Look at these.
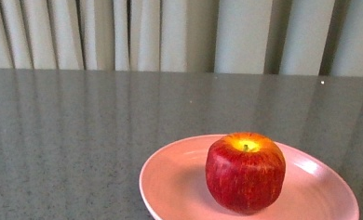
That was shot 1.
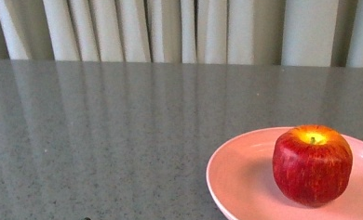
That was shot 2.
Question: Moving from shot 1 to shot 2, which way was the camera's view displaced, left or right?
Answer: Left

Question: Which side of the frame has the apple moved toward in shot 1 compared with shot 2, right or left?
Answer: Left

